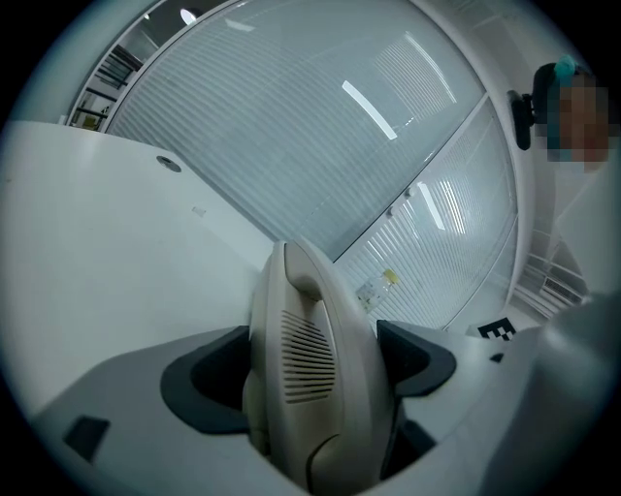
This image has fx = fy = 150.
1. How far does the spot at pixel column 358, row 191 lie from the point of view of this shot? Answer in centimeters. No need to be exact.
41 centimetres
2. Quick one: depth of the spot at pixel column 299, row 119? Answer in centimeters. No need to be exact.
31 centimetres
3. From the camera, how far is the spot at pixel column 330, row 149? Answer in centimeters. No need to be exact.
35 centimetres
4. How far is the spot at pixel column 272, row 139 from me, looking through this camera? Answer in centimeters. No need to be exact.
32 centimetres
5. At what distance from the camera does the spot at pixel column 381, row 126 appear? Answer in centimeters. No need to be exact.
34 centimetres
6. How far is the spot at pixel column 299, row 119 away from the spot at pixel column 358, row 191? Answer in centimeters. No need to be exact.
26 centimetres
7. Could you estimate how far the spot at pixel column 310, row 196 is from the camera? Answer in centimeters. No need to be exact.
39 centimetres
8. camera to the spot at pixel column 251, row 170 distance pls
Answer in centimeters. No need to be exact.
34 centimetres
